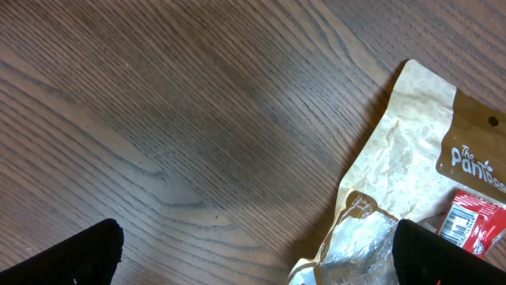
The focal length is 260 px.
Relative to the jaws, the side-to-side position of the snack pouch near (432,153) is 5 in to the right.
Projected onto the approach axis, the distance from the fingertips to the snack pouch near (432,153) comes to 3 in.
